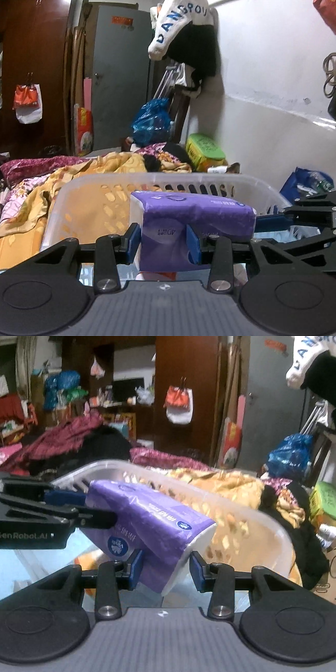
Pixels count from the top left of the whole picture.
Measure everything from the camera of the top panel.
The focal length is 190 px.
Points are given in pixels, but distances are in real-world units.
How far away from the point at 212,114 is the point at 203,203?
47.14 inches

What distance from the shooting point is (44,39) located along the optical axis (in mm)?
1385

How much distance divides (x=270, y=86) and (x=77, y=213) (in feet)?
3.158

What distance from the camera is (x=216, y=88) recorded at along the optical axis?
1.172 metres

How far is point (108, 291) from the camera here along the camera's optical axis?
57 mm

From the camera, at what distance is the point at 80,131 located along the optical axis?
2.143 meters

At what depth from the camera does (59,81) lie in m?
1.688

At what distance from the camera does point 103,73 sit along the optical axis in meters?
2.107

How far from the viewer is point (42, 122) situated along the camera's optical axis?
177.8 centimetres

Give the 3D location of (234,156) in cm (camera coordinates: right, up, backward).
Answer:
(38.9, 7.2, -109.4)

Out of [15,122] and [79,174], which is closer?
[79,174]

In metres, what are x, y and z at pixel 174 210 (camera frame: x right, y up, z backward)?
(0.005, -0.031, -0.140)

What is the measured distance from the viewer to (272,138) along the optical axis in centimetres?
82.6

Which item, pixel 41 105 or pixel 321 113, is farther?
pixel 41 105

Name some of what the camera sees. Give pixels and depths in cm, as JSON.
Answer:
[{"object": "basket", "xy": [101, 181], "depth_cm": 21.7}]

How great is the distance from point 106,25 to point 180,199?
2558 mm

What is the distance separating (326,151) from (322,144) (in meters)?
0.033

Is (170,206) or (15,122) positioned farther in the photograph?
(15,122)
